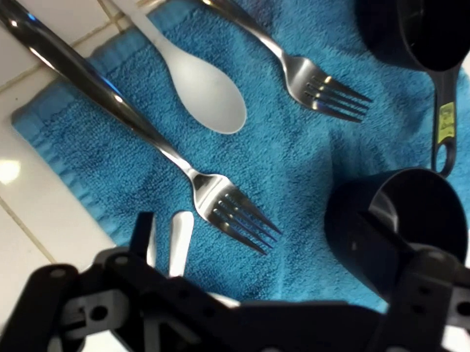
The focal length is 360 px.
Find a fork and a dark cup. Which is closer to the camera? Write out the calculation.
Fork: at (225, 207), depth ≈ 23.2 cm
Dark cup: at (395, 214), depth ≈ 27.8 cm
Comparison: 23.2 < 27.8
Closer: fork
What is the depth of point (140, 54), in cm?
21.0
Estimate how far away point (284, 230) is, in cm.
25.2
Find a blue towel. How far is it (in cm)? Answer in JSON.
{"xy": [297, 152], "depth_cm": 24.8}
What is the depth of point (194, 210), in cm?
23.0
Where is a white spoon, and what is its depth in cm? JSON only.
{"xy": [208, 92], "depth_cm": 22.0}
